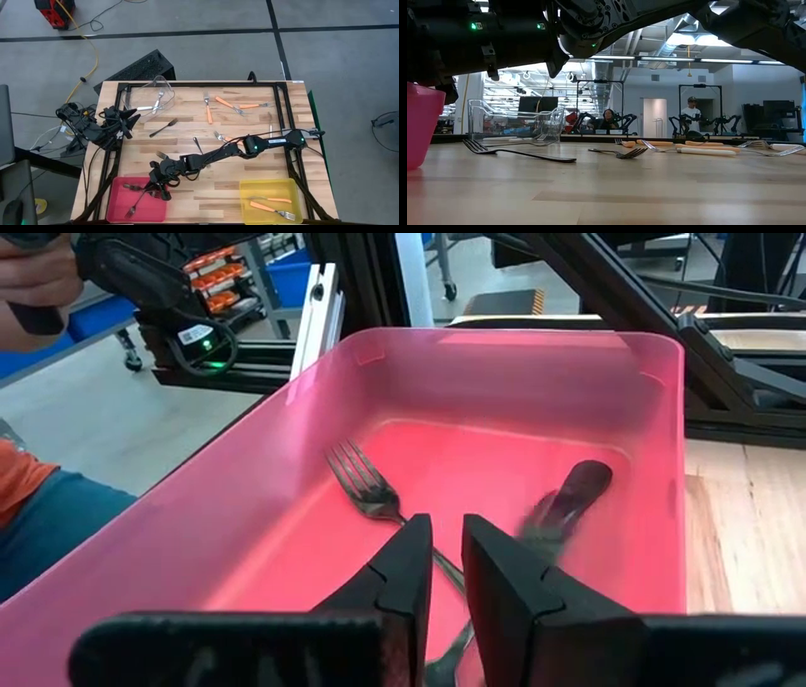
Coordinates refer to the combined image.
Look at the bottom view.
Operator: how to center the jaws on the pink bin at column 505, row 340? left or right, up or down, how much
Report lengths in mm. Answer in JSON. Count right and up as positive.
Robot: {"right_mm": 47, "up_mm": 39}
Operator: How much further along its pointing direction must the tool tip go to reach the level of the pink bin at column 505, row 340? Report lengths in mm. Answer in JSON.
Robot: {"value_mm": 141}
